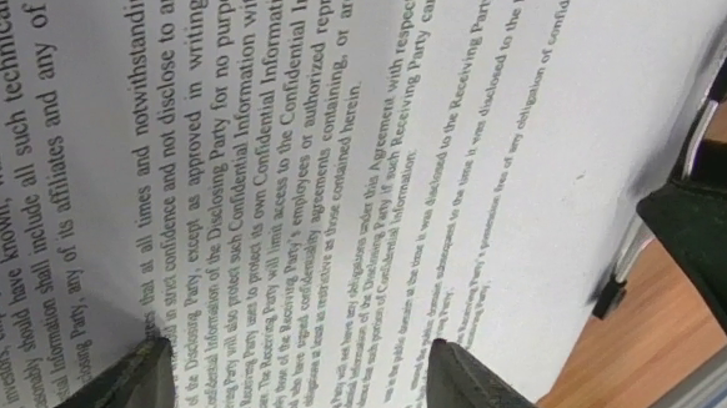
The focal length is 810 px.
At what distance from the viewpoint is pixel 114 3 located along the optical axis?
0.100 metres

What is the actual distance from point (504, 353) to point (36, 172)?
18.1cm

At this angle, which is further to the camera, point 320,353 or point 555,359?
point 555,359

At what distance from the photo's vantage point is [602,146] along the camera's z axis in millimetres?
212

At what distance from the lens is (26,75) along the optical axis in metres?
0.098

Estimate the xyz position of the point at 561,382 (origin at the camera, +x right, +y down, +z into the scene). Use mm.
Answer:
(81, 74, 336)

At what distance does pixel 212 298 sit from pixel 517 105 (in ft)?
0.250

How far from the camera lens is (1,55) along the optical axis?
9.4cm

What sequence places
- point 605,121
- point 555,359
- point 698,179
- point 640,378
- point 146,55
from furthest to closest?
point 640,378, point 555,359, point 698,179, point 605,121, point 146,55

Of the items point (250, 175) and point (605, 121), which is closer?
point (250, 175)

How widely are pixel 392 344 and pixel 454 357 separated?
0.246 ft

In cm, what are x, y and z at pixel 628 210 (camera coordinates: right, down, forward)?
(7.9, 0.2, 25.1)

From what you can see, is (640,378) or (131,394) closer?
(131,394)

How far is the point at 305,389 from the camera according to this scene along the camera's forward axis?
19.1 centimetres

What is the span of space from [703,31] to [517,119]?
0.064 m

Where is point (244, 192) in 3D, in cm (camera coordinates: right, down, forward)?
(-2.0, -0.2, 13.6)

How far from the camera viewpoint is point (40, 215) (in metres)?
0.111

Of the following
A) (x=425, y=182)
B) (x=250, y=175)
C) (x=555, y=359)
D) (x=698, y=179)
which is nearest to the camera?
(x=250, y=175)

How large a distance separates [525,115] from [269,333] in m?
0.072

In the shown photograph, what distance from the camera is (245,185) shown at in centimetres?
13.5

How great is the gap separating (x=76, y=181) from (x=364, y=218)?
0.215ft

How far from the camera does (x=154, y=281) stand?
0.441 feet

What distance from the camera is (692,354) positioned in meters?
0.476
